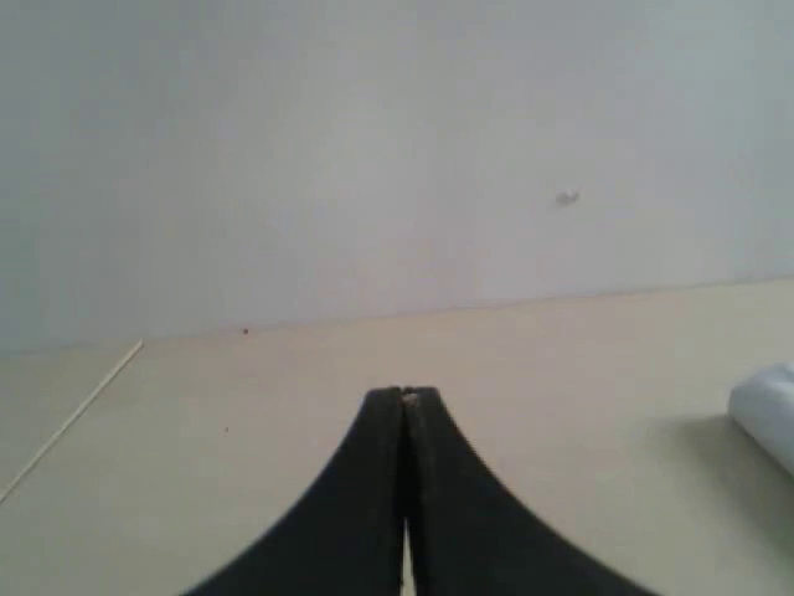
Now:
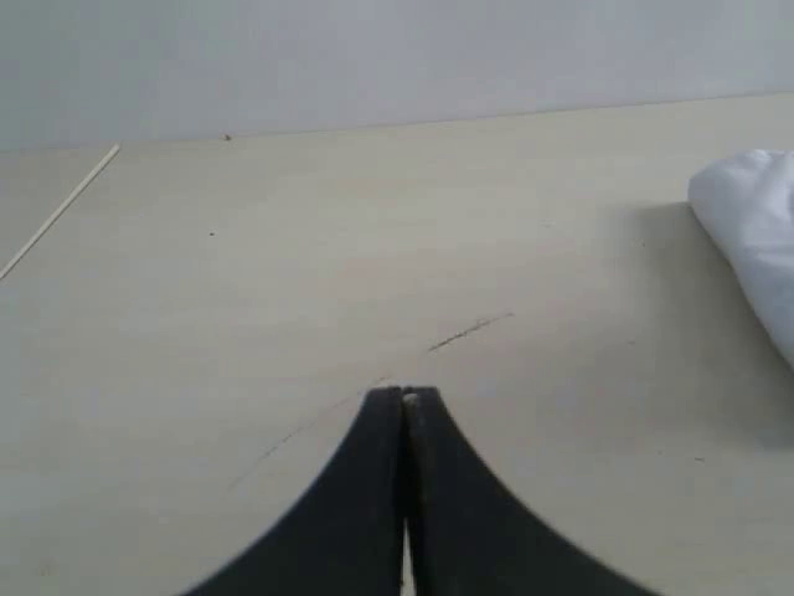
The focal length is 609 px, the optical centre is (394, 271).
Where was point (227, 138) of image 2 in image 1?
[245, 331]
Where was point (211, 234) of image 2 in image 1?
[226, 429]
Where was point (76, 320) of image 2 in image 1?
[90, 526]
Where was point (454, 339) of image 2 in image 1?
hidden
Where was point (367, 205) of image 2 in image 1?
hidden
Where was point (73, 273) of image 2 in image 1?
[91, 475]
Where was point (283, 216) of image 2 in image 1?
[296, 409]
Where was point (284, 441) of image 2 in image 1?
out of view
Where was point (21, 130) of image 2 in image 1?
[53, 330]
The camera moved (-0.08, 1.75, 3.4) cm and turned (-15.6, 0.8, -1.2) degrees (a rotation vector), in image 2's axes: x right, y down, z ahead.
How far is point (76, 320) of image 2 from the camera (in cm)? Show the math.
In image 1: (90, 526)
Lens distortion: small
With the camera's turn undone = (90, 526) rotated by (15.6, -0.8, 1.2) degrees = (98, 342)
Disparity in x = 98 - 76 = 22 px
Pixels from centre = 98 - 394 = -296 px
Depth = (focal length * move right - pixels from centre * move ahead) / disparity = (609 * (-0.08) - (-296) * 3.4) / 22 = (-48.72 - (-1006.4)) / 22 = 957.68 / 22 = 43.5 cm
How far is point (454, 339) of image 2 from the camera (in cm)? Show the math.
In image 1: hidden, so can't triangulate
Depth ~ 38.8 cm
